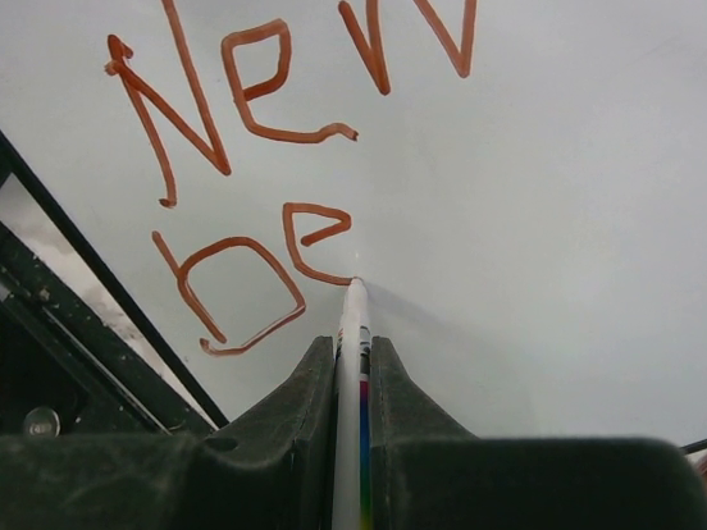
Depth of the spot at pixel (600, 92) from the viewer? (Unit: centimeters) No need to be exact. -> 16 centimeters
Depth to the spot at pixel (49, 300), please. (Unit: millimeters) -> 386 millimeters
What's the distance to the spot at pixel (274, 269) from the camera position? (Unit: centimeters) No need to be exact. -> 19 centimeters
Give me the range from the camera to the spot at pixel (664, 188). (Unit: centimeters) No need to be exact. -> 18 centimeters
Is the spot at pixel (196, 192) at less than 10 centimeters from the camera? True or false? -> False
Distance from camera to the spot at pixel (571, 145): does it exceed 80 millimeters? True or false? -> True
